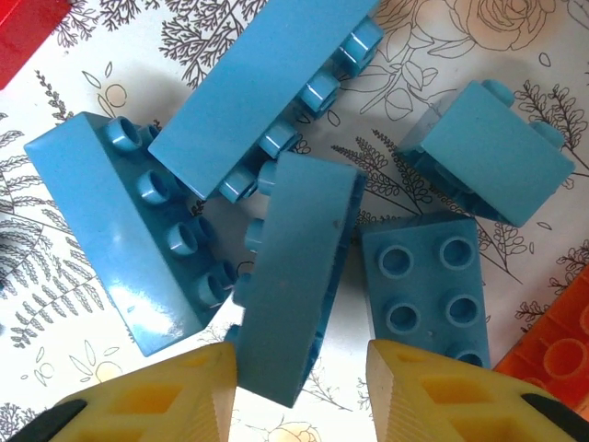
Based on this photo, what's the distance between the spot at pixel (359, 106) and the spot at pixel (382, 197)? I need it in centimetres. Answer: 3.0
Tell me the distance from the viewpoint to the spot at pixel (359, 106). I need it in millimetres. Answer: 113
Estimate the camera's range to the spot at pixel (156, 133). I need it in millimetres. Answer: 115
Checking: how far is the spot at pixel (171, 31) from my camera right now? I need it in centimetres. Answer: 11.4
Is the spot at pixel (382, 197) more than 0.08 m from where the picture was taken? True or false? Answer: true
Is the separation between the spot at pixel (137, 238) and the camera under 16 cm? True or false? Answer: true
